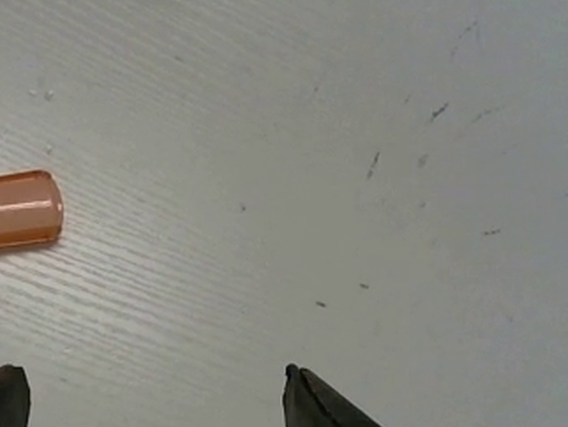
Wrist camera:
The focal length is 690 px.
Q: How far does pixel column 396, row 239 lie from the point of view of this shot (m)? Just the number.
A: 0.316
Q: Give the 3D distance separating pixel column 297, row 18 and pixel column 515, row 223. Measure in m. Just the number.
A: 0.138
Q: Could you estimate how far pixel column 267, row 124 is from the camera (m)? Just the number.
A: 0.307
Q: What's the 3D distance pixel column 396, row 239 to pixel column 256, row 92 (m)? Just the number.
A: 0.088
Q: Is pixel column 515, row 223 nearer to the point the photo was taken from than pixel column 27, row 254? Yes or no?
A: no
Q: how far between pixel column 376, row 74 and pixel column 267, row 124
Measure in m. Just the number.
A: 0.061
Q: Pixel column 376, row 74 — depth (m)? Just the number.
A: 0.334
